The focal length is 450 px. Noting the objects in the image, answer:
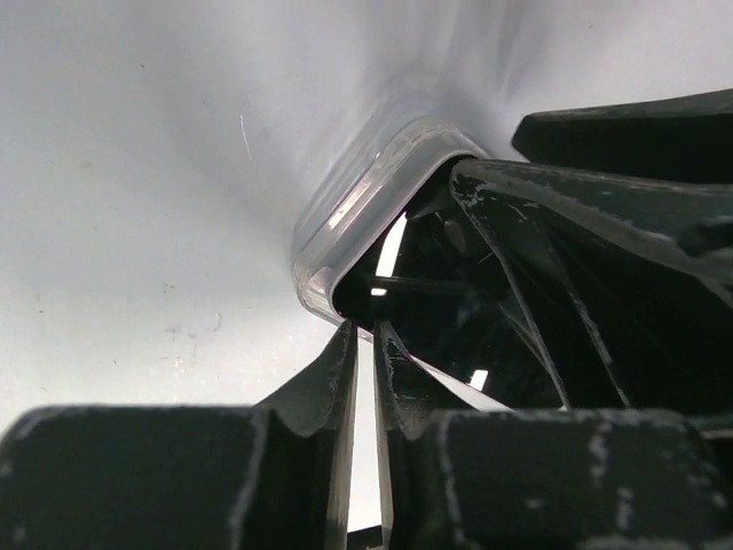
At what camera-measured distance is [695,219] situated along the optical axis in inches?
2.82

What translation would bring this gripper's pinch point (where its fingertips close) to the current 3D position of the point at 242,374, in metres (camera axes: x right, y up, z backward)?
(-0.041, -0.019, -0.005)

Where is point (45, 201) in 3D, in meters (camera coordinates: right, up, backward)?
(-0.077, 0.016, -0.106)

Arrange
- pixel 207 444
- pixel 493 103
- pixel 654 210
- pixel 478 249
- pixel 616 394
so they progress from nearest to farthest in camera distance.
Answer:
pixel 207 444, pixel 654 210, pixel 616 394, pixel 493 103, pixel 478 249

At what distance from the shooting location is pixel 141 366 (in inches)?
5.47

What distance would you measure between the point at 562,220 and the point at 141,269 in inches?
4.31

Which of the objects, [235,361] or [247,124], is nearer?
[247,124]

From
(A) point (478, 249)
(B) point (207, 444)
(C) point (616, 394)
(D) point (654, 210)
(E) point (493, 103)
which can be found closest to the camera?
(B) point (207, 444)

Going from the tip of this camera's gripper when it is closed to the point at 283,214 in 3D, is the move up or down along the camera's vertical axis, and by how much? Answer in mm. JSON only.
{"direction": "up", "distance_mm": 34}

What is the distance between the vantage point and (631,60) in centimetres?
14.1

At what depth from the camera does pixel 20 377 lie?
0.418ft

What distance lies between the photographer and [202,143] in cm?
11.1

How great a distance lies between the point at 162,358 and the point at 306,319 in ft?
0.154

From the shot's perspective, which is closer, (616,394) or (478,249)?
(616,394)

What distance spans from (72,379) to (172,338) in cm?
3.1

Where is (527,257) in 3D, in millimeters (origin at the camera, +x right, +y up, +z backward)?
(44, 3, -120)

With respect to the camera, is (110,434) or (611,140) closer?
(110,434)

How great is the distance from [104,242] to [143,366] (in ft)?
0.145

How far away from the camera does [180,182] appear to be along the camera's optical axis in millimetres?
114

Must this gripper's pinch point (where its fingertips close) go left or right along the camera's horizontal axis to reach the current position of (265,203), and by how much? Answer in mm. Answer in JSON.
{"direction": "left", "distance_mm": 26}

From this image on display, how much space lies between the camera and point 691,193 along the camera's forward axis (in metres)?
0.075

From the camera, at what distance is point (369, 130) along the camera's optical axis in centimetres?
12.4

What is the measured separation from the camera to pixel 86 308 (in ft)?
0.404

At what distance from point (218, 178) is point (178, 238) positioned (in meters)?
0.021

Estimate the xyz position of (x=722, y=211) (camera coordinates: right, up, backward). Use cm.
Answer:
(5.7, 0.9, -7.0)

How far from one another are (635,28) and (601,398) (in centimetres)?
11.2

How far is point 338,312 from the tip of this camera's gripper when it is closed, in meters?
0.008
